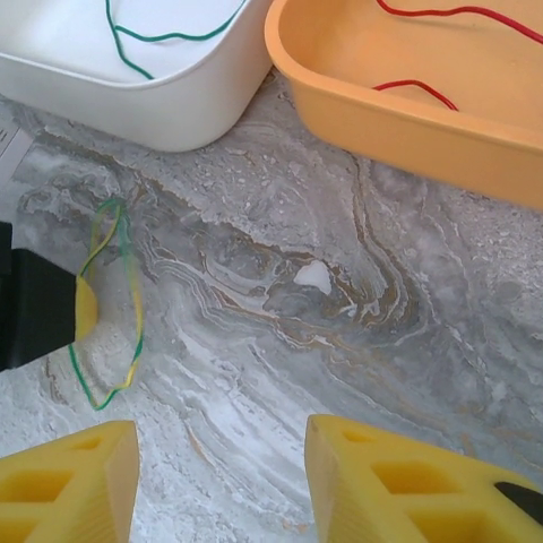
Would turning the camera right swing it toward or away from the orange tray at x=507, y=147? -> Toward.
With the camera turning leftward, would whatever is at the centre of the current view leave the shot earlier or later than the orange tray at x=507, y=147? -> Later.
